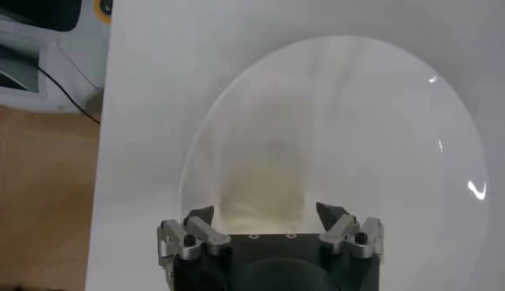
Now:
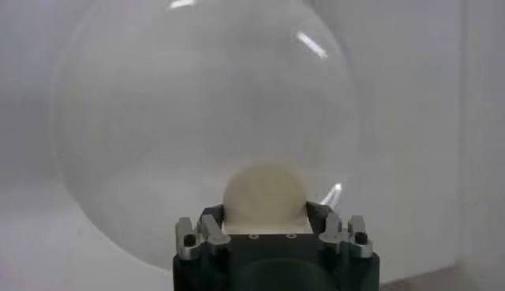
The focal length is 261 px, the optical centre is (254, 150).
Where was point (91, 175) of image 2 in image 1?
hidden
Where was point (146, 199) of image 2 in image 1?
hidden
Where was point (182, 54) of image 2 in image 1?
[314, 124]
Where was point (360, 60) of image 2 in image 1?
[490, 150]
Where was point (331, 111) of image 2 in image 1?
[453, 203]
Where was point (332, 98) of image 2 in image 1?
[458, 191]
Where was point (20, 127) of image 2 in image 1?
[147, 174]
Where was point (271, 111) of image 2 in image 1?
[389, 193]
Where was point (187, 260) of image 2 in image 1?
on the gripper
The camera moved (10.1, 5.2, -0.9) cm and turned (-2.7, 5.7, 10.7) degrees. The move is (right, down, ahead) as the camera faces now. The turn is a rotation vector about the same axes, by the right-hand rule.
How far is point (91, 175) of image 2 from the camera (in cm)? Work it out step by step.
In image 1: hidden, so can't triangulate
Depth by eye ≈ 24.8 cm
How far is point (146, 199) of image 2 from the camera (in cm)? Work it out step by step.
In image 1: hidden, so can't triangulate
Depth by eye ≈ 26.9 cm
